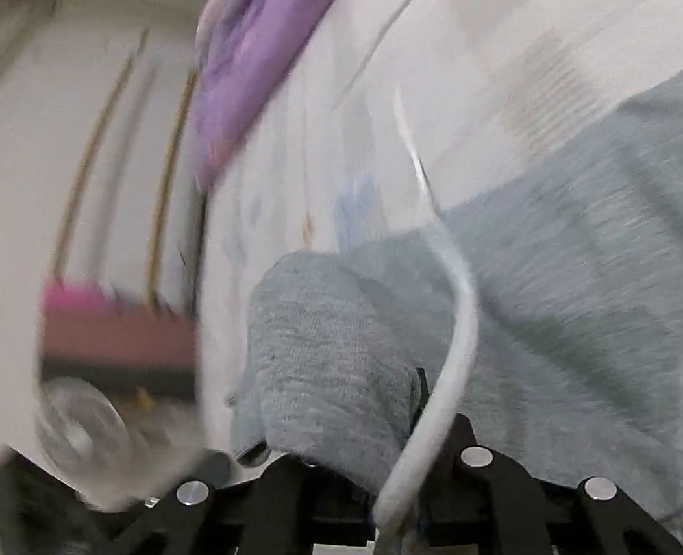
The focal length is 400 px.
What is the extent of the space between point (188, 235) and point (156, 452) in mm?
1083

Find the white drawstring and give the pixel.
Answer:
(465, 327)

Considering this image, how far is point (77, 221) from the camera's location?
184.0 cm

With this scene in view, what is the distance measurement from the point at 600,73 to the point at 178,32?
3635 mm

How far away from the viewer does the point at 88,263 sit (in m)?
1.797

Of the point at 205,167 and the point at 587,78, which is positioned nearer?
the point at 587,78

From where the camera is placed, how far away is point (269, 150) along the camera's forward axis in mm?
758

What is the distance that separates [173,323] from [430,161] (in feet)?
4.846

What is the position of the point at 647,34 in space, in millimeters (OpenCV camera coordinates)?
(191, -161, 164)

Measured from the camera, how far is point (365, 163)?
43.0cm

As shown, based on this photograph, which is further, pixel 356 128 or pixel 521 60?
pixel 356 128

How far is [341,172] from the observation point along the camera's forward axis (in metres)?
0.478

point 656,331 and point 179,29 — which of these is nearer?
point 656,331

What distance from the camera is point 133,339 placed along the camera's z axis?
4.737 feet

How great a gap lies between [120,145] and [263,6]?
1886 millimetres

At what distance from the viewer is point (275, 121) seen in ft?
2.503

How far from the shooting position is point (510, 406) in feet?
0.556

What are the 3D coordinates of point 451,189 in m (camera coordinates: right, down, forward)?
(0.087, -0.071, 0.307)
